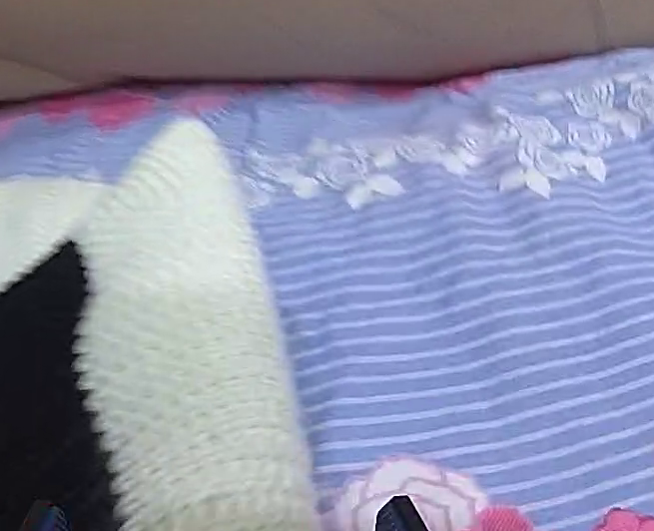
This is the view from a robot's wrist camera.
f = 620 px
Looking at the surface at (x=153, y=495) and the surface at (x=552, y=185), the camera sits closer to the surface at (x=153, y=495).
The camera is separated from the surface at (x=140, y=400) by 13.9 centimeters.
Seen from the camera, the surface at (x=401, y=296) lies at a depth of 18.9 centimeters.
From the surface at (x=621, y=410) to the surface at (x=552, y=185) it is 9.0 centimeters.
